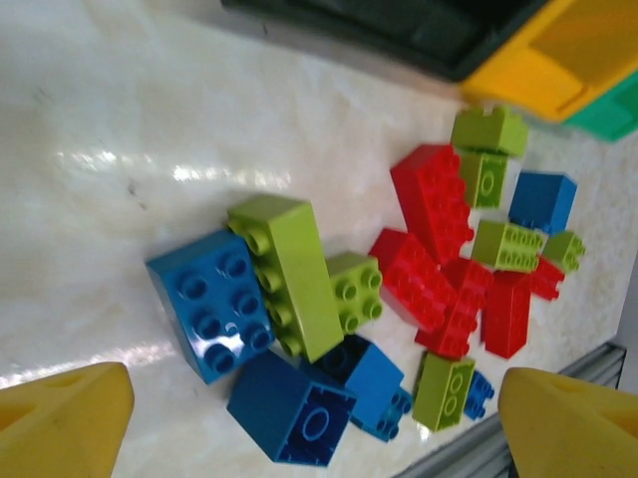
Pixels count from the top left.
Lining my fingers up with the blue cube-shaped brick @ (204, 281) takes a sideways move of 3.7 centimeters left.
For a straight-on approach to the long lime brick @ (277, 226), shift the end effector 1.3 centimeters left and 1.7 centimeters up.
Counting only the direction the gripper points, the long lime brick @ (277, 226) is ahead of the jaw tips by 5.5 centimeters.
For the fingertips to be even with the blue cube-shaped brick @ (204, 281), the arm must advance 4.3 centimeters.
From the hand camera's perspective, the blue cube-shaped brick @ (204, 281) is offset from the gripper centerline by 0.2 centimeters up.
